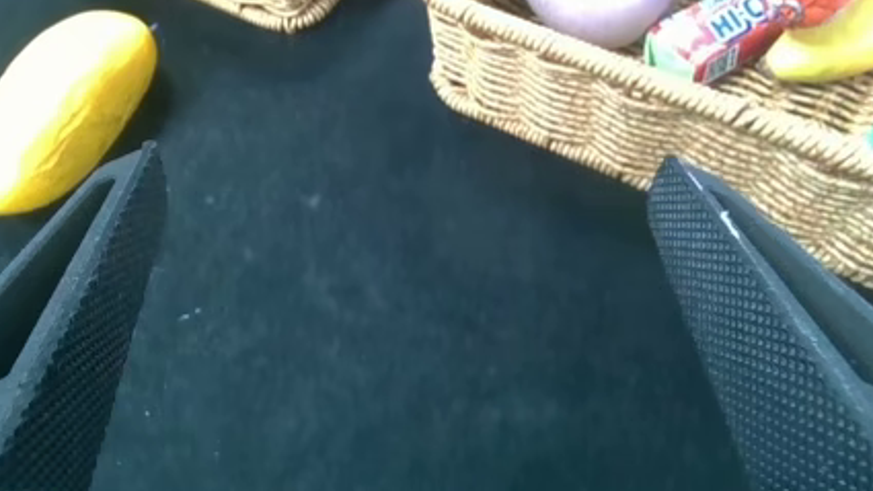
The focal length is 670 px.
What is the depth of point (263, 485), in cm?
24.4
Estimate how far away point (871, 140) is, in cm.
23.3
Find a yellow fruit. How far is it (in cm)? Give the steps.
Pixel: (77, 79)
Edges: (1, 80), (105, 150)
Size in the image = sqrt((105 - 1)^2 + (150 - 80)^2) = 125 px
True size: about 5.7 cm
Distance = focal length * true size / size in the image = 670 * 5.7 / 125 = 30.6 cm
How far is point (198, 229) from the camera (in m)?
0.304
